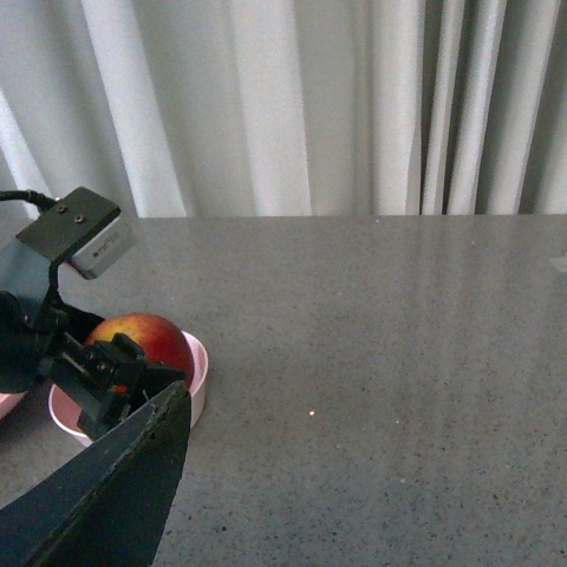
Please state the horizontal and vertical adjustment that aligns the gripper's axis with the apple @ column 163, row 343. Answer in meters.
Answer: Left: 0.144 metres and down: 0.139 metres
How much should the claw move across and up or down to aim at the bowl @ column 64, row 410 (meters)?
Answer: Left: 0.221 metres and down: 0.185 metres
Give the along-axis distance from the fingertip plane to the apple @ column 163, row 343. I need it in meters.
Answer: 0.205 metres
